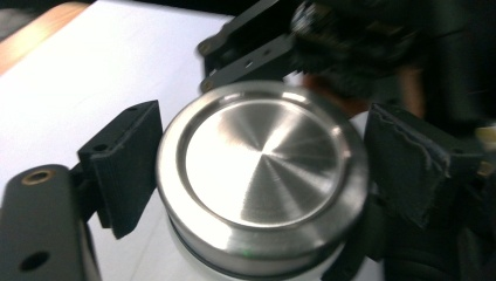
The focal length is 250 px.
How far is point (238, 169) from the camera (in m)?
0.091
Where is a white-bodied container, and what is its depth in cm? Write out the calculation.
Pixel: (193, 251)
Edge pixels: (157, 180), (367, 180)
Size in pixels = 367 - 157 = 210 px
Actual size: about 6.7 cm
Depth = focal length * actual size / size in pixels = 250 * 6.7 / 210 = 8.0 cm
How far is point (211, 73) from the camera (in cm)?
14.1
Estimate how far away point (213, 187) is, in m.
0.088
